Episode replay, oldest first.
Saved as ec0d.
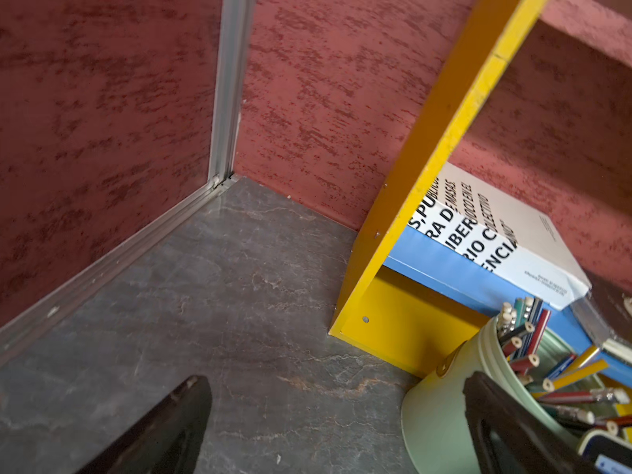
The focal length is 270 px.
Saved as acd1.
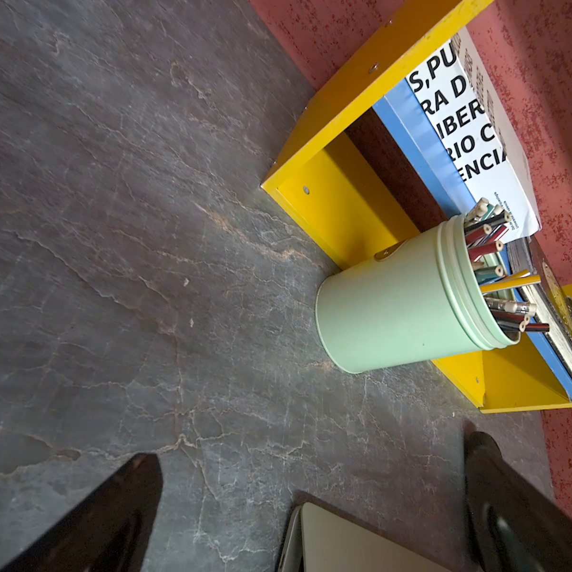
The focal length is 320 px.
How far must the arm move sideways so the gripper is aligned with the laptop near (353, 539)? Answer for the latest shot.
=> right 3.4 centimeters
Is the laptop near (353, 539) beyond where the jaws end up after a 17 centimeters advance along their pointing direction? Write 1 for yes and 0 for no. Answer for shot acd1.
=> 0
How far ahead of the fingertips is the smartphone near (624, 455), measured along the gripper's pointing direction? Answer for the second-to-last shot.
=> 2.5 centimeters
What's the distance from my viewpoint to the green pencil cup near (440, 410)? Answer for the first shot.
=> 25.4 centimeters
